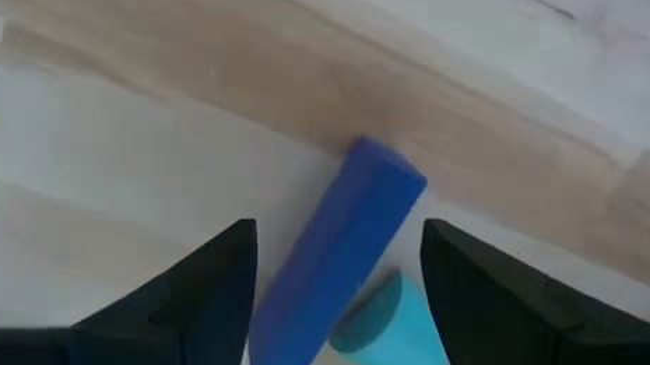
The dark blue bar located at (334, 256) lies ahead of the gripper tips, along the gripper axis, by 15 mm.
Relative to where the gripper currently aims, the dark blue bar located at (334, 256) lies 1 mm to the left and 15 mm down.
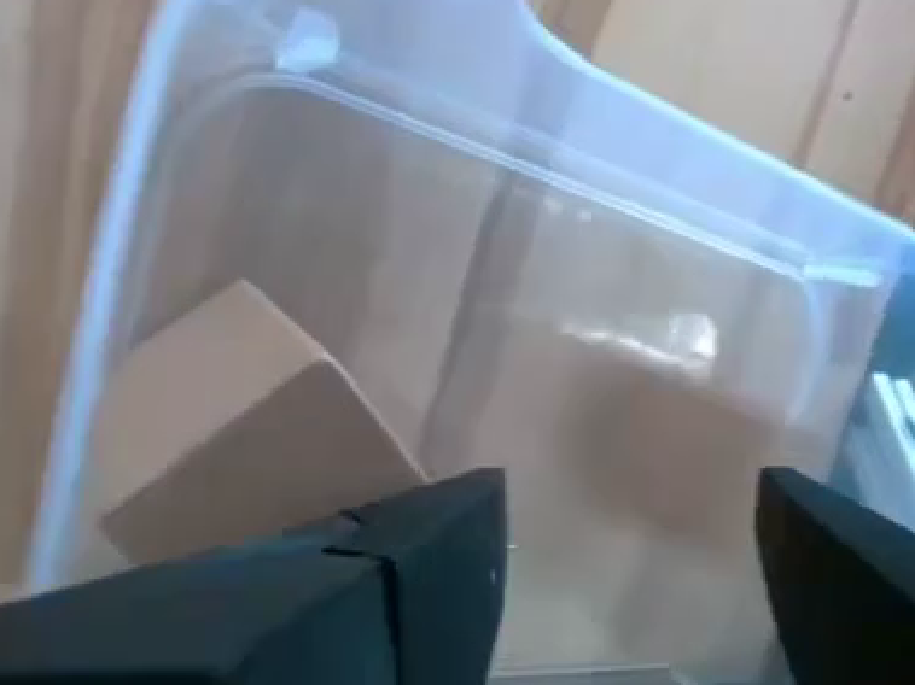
Relative to where the gripper currently aims, the tan block located at (240, 432) lies 44 mm to the left and 20 mm up.
